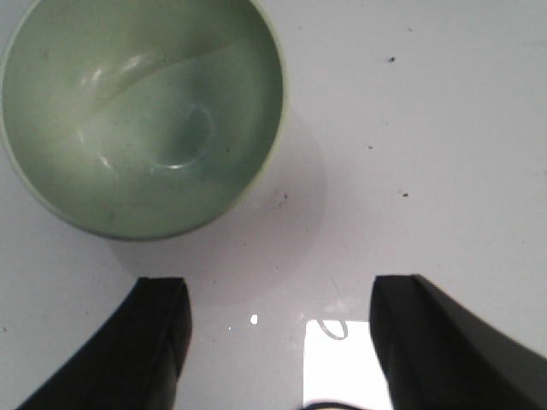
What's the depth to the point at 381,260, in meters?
Approx. 0.247 meters

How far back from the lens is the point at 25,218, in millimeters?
Approx. 250 millimeters

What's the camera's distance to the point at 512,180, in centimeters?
Approx. 25.2 centimeters

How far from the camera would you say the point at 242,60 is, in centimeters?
Approx. 23.2 centimeters

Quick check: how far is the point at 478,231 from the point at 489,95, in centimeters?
Approx. 8.3 centimeters

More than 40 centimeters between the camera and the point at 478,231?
No

